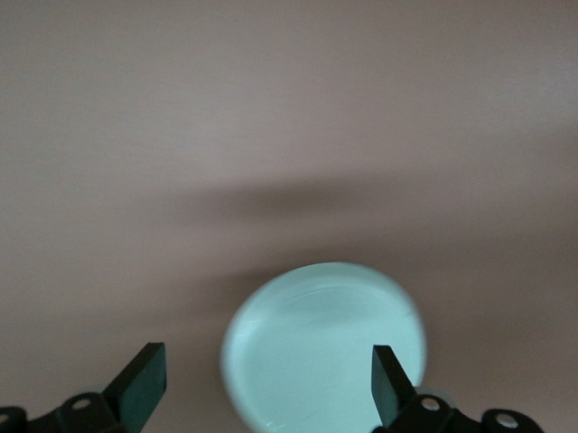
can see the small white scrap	NO.
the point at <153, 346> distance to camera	14 cm.
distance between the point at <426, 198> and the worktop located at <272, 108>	15 cm.
